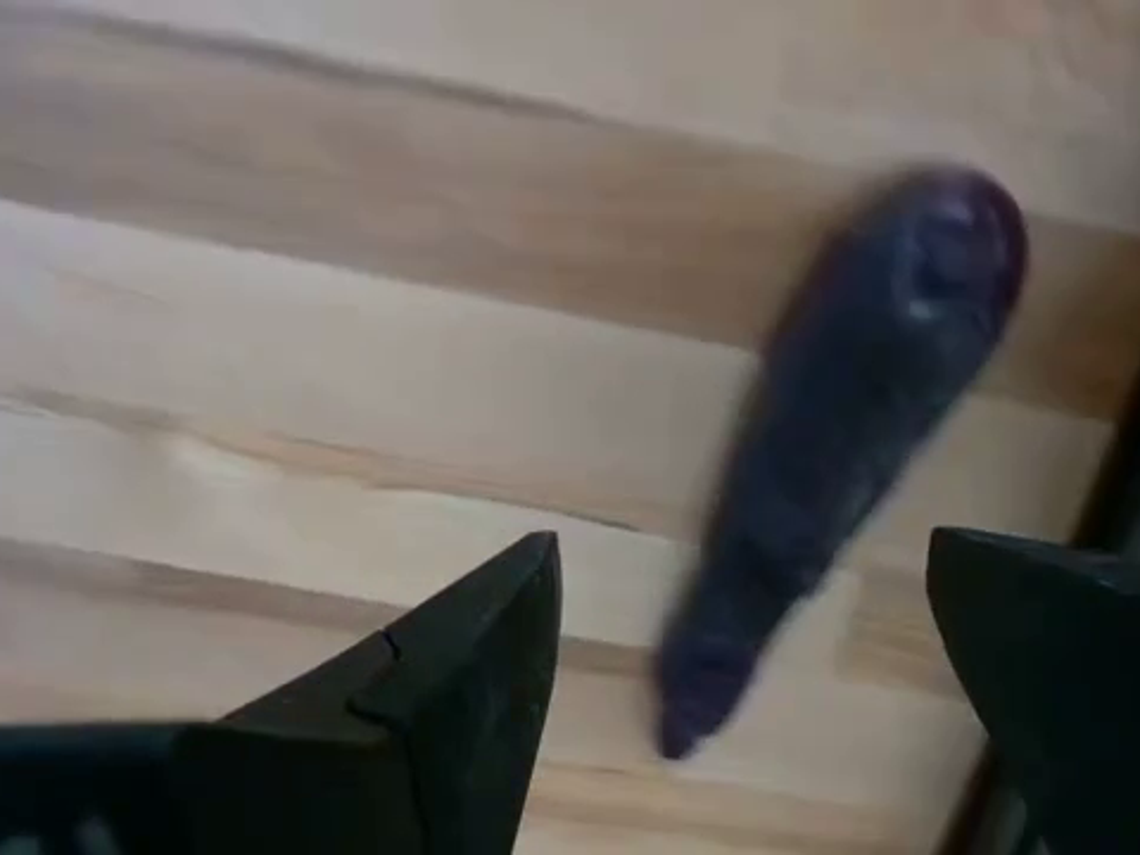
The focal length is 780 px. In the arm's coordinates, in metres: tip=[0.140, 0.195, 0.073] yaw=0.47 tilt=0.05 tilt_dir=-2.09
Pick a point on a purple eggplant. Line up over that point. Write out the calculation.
Purple eggplant: at (856, 428)
Where the gripper would land: (738, 374)
Gap right in the image ≈ 0.025 m
Gap up in the image ≈ -0.005 m
Image right, in the arm's axes = (cos(yaw), sin(yaw)) = (cos(0.47), sin(0.47)) = (0.892, 0.453)
Image up, in the arm's axes = (-sin(yaw), cos(yaw)) = (-0.453, 0.892)
Move = gap right × image right + gap up × image up = 0.025 × (0.892, 0.453) + (-0.005) × (-0.453, 0.892) = (0.025, 0.007) m
Target = tip + move = (0.140, 0.195) + (0.025, 0.007) = (0.165, 0.202) m
Distance to move = √(0.025² + 0.007²) = 0.026 m
Lined up before the move (within 0.02 m)? 0.026 ≥ 0.02, so no
